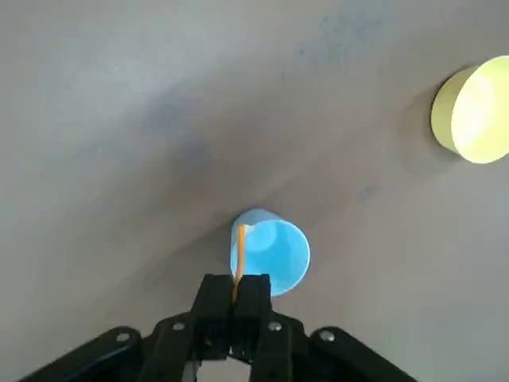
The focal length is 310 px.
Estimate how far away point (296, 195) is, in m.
0.367
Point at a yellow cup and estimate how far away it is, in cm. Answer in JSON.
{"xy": [473, 110], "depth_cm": 39.1}
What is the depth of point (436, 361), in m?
0.534
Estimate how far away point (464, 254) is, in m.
0.470
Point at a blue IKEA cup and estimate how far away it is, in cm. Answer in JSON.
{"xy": [270, 251], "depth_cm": 36.5}
